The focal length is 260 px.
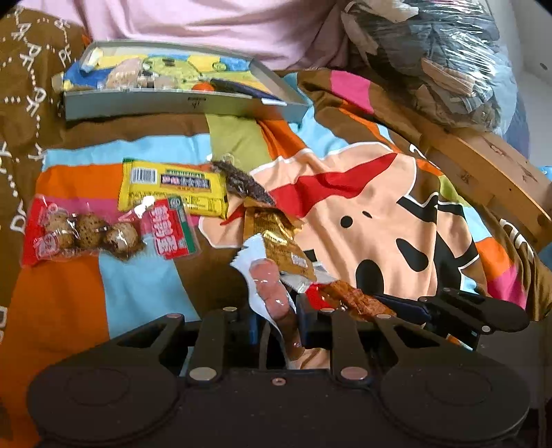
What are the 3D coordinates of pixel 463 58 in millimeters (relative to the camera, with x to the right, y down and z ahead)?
(359, -349, 311)

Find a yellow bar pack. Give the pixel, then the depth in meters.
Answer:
(173, 188), 0.221 meters

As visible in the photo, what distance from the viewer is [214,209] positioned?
0.791 feet

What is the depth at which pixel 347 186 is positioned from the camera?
0.321 meters

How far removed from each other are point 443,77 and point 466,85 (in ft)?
0.166

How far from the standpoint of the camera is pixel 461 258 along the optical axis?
0.801ft

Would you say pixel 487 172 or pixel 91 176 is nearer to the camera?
pixel 91 176

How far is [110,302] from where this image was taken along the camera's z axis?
0.137 meters

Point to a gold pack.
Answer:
(279, 241)

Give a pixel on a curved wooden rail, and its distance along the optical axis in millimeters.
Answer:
(483, 179), 408 millimeters

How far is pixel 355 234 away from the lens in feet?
0.839

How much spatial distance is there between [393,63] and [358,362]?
0.584 metres

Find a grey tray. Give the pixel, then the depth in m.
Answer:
[179,103], 0.260 m

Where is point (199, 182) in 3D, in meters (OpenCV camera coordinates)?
(-0.078, -0.055, 0.242)

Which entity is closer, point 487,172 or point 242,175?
point 242,175

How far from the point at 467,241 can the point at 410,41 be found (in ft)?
1.324

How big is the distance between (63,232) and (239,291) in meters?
0.140

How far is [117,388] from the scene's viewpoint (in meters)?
0.046

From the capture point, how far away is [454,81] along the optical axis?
345 mm

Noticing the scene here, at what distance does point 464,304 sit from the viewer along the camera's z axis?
0.515 feet

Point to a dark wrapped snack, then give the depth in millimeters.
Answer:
(242,184), 265 millimeters

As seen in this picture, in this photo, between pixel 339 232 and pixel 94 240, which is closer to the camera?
pixel 94 240
